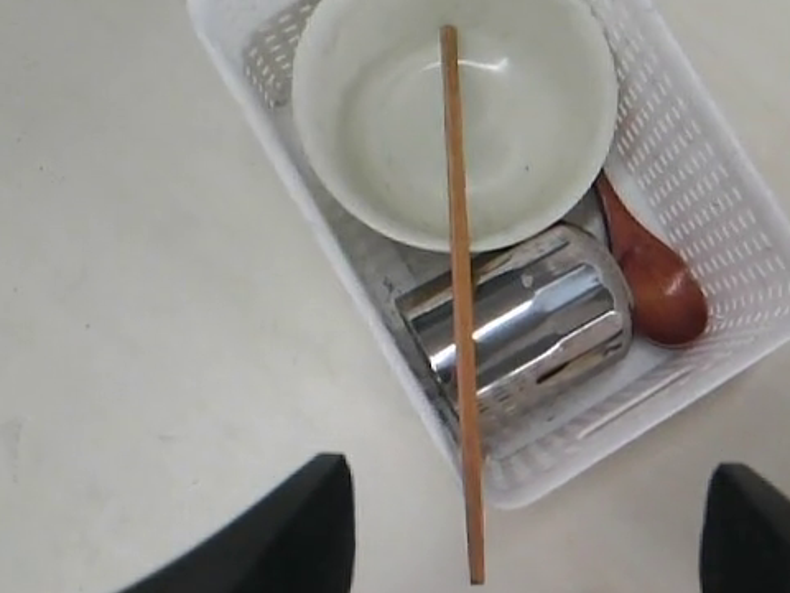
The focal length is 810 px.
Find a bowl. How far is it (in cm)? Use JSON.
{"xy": [539, 83], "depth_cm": 36.7}
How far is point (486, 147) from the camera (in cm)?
37.2
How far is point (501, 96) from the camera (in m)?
0.374
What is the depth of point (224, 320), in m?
0.358
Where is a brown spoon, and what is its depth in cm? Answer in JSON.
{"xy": [670, 313], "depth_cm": 35.2}
